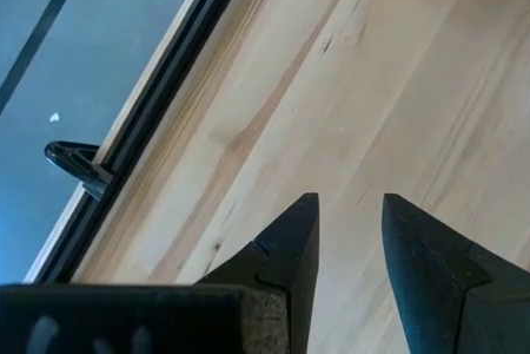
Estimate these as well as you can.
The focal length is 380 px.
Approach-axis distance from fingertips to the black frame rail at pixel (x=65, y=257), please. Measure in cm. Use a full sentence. The remaining forward travel before the fingers are even with the black frame rail at pixel (x=65, y=257) is 19.6 cm.
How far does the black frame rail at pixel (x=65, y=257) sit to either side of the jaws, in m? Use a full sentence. Taken left-right from the claw, the black frame rail at pixel (x=65, y=257) is located 0.248 m to the left.
